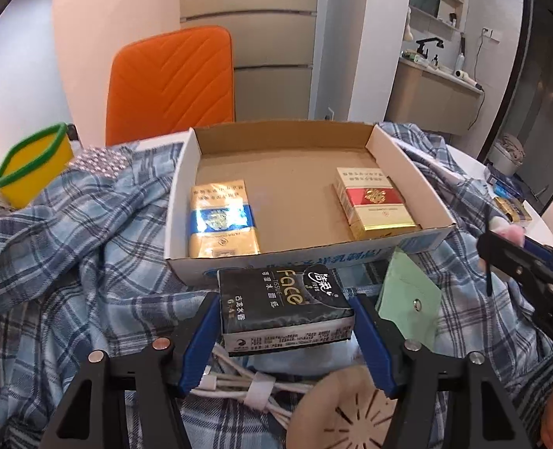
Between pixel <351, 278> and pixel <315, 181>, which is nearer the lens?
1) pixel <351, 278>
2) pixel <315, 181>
1)
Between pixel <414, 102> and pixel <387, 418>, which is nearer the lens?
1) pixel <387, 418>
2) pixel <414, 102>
1)
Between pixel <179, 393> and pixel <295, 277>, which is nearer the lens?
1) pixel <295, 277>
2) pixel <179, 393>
2)
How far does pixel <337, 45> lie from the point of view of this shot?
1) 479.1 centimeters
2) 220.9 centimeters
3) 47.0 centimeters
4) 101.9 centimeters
4)
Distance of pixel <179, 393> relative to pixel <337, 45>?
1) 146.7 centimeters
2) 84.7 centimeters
1)
